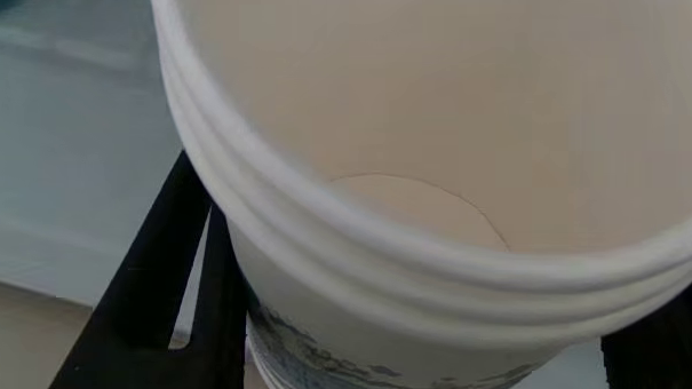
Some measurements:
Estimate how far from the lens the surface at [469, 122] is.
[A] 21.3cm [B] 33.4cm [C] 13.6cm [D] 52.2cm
C
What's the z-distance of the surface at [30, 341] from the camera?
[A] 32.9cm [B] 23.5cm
B
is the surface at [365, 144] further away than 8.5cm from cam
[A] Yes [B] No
A
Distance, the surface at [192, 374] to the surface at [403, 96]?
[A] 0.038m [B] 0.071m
B
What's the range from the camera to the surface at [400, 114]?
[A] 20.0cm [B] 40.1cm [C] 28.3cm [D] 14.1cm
D
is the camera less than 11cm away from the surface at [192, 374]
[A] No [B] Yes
B
